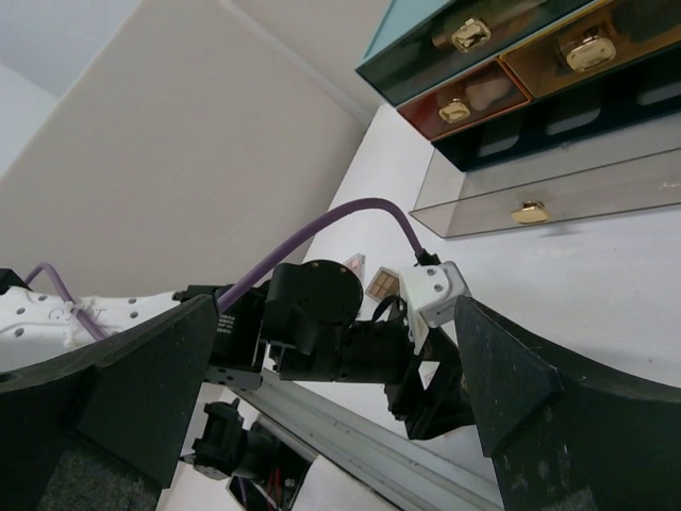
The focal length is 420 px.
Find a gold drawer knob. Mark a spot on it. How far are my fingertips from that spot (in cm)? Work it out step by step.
Where the fingertips would meet: at (333, 306), depth ≈ 14.9 cm
Gold drawer knob: at (533, 212), depth ≈ 44.2 cm
Forward = object depth - fingertip depth = 44.2 - 14.9 = 29.3 cm
Right of the fingertips ≈ 20.1 cm
Down from the fingertips ≈ -6.2 cm
Distance = √(forward² + right² + down²) = √(29.3² + 20.1² + (-6.2)²) = 36.1 cm
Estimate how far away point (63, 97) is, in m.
0.751
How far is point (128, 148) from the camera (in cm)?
80.4
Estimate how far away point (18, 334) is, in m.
0.347
